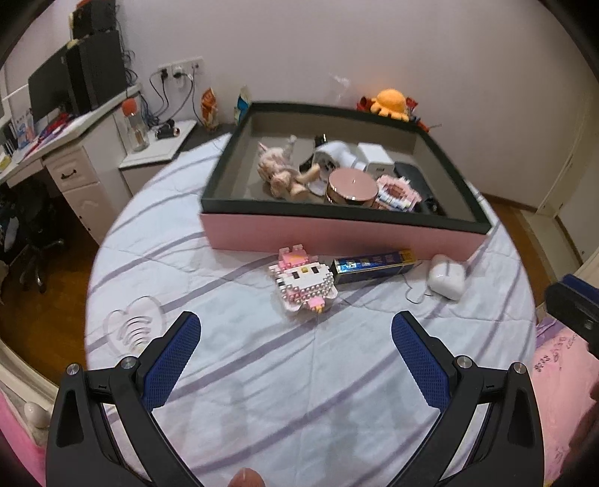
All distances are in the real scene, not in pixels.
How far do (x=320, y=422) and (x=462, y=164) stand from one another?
1.81 m

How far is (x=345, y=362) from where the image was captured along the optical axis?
0.15m

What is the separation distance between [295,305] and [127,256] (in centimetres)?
17.5

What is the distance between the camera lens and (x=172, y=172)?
27.5 cm

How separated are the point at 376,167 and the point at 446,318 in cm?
20.1

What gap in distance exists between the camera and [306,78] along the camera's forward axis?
0.89 meters

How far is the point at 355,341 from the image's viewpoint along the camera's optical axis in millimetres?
162

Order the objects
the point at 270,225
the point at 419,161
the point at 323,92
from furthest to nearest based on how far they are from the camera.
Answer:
the point at 323,92
the point at 419,161
the point at 270,225

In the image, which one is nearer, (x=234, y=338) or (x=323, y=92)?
(x=234, y=338)

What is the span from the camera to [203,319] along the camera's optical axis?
0.538 ft

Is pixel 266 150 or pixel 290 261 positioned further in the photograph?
pixel 266 150

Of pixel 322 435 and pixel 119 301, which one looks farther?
pixel 119 301

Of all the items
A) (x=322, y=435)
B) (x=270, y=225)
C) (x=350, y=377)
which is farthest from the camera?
(x=270, y=225)

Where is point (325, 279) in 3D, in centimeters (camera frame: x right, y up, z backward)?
(2.4, -2.4, -17.0)

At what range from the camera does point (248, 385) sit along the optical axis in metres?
0.14

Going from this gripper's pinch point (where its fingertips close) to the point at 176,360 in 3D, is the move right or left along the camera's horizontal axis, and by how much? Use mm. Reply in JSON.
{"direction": "left", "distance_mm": 49}

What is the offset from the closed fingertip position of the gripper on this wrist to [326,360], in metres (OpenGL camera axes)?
(0.024, -0.048, -0.022)

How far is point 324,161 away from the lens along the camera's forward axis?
0.734ft

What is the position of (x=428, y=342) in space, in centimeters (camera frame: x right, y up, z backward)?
(5.4, -3.9, -7.6)

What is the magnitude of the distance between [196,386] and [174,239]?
5.50 inches

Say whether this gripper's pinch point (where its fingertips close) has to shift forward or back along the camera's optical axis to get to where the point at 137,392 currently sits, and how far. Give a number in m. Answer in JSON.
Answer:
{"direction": "back", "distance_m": 0.081}

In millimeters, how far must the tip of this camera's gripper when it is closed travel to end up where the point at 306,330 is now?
47

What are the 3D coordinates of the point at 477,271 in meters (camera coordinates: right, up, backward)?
(0.212, -0.028, -0.205)

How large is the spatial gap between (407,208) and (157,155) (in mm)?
983

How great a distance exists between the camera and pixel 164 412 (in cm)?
11.5

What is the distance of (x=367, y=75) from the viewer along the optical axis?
0.87 m

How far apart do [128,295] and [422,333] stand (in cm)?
22.1
